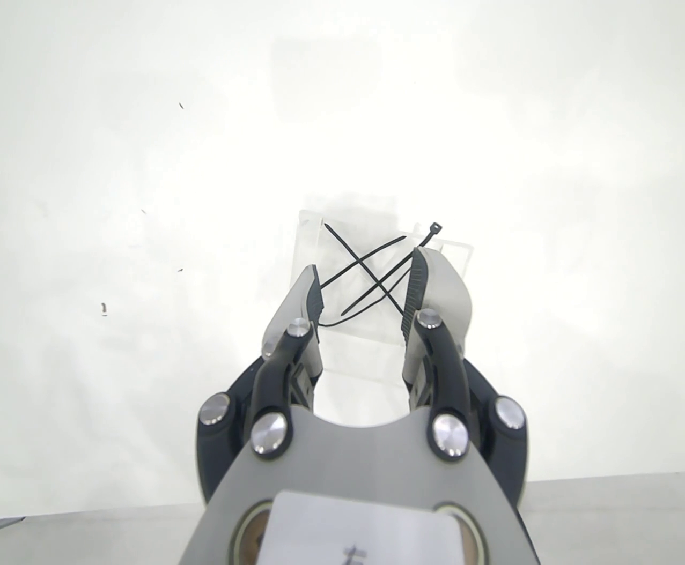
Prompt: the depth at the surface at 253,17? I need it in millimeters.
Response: 135 mm from the camera.

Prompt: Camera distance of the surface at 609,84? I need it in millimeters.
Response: About 117 mm.

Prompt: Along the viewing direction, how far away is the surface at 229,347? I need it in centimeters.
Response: Depth: 21.5 cm.

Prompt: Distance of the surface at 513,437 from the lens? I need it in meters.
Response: I'd estimate 0.062 m.

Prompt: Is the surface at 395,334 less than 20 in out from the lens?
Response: yes

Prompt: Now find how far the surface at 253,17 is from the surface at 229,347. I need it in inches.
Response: That's roughly 9.0 in.

